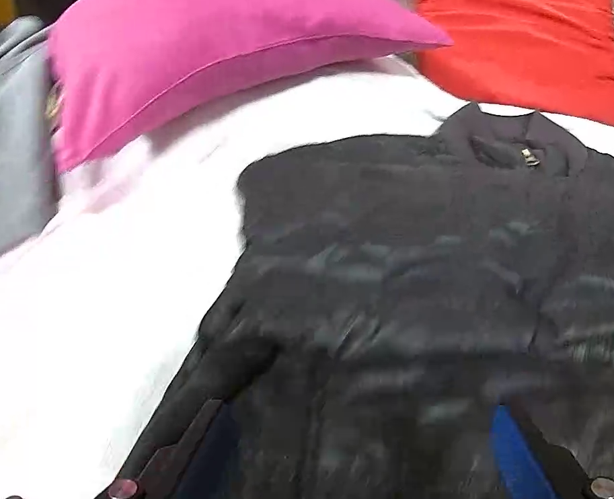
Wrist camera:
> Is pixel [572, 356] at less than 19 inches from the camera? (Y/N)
Y
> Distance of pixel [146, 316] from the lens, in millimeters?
270 millimeters
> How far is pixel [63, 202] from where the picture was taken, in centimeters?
40.7 centimeters
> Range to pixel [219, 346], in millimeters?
213 millimeters
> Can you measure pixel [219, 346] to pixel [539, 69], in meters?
0.684 meters
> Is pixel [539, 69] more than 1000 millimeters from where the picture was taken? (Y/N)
N
